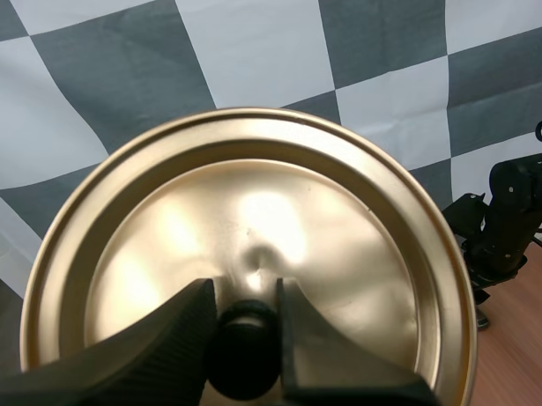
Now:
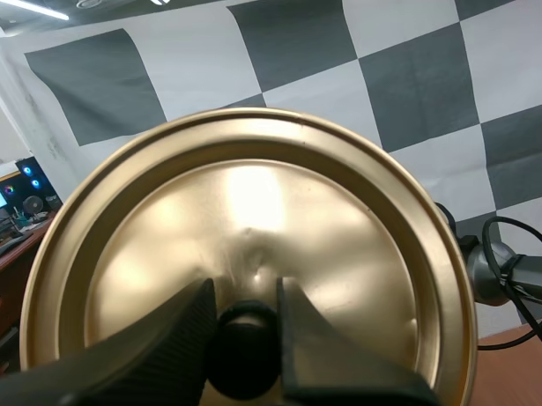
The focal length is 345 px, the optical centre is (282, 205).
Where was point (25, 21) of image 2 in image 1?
out of view
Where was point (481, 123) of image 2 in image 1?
[449, 55]
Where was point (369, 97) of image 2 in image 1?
[320, 12]
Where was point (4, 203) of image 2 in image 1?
out of view
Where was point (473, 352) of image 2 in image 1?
moved
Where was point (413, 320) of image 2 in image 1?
moved
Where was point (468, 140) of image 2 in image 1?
[432, 75]
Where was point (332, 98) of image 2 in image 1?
[271, 10]
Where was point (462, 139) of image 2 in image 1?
[425, 74]
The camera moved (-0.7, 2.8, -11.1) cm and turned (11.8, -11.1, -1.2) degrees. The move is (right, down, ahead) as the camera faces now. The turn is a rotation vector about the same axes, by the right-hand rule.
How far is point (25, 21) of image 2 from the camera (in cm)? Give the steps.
In image 1: out of view, so can't triangulate
Estimated depth ≈ 50.9 cm
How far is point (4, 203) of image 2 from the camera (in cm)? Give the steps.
In image 1: out of view, so can't triangulate
Estimated depth ≈ 332.0 cm
